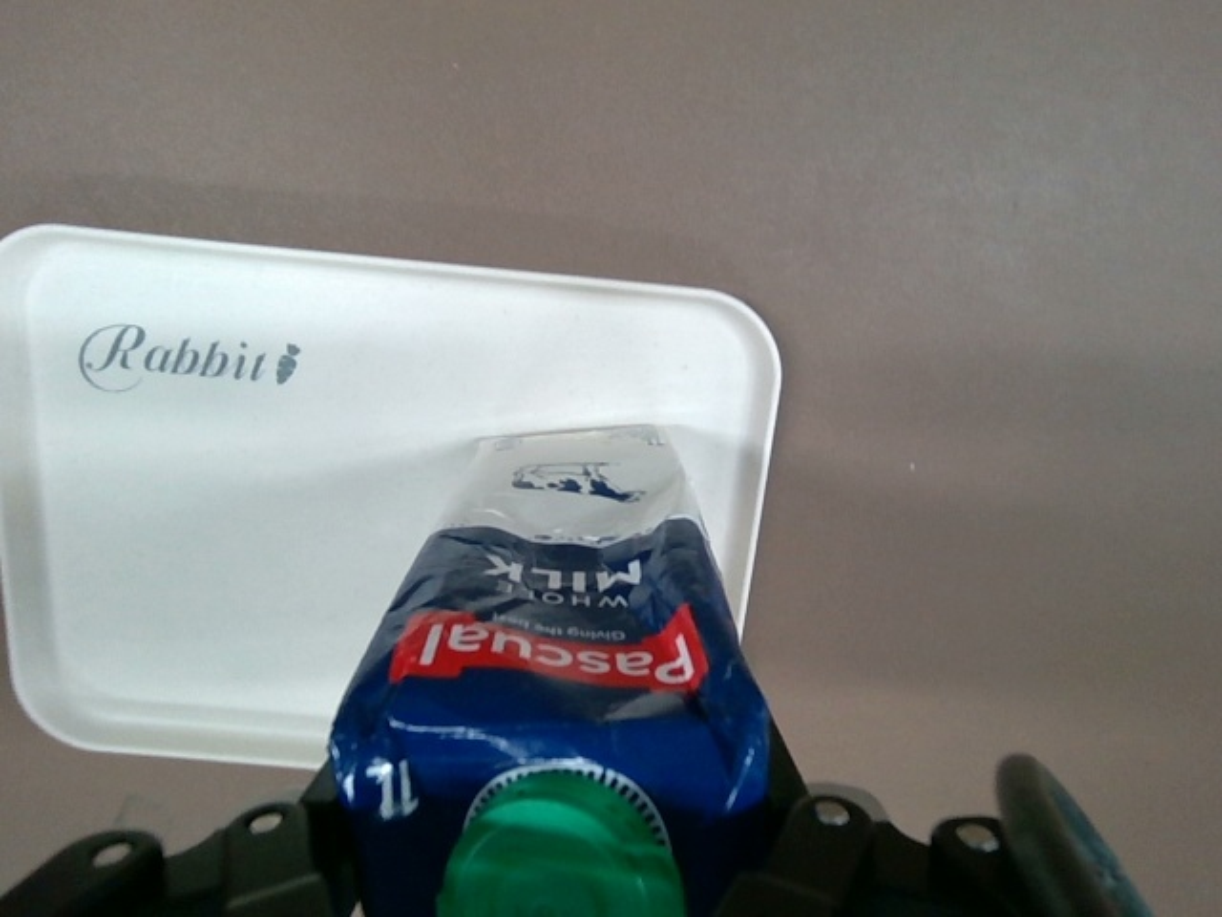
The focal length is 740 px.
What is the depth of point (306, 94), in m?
0.267
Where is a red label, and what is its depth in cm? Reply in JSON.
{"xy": [443, 644], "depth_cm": 12.2}
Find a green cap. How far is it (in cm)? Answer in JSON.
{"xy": [558, 845], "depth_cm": 9.8}
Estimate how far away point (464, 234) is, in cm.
28.1
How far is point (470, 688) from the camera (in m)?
0.112
